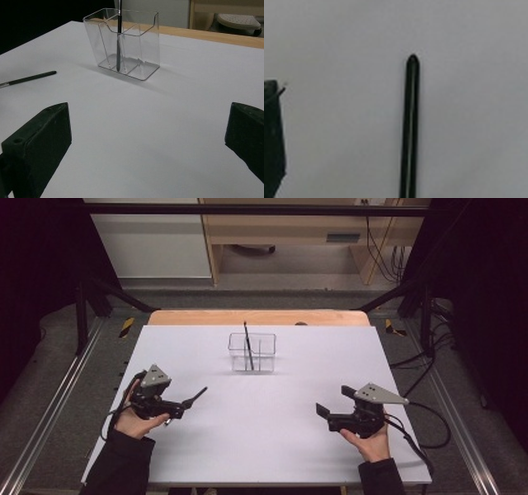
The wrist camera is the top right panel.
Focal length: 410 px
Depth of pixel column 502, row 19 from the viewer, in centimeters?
Maybe 22.8 cm.
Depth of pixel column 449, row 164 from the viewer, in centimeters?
Maybe 19.2 cm.
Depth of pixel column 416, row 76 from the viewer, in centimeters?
Maybe 21.1 cm.
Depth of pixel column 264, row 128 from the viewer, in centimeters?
Maybe 8.7 cm.
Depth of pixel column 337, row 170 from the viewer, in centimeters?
Maybe 19.5 cm.
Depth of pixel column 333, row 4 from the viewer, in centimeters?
Maybe 24.1 cm.
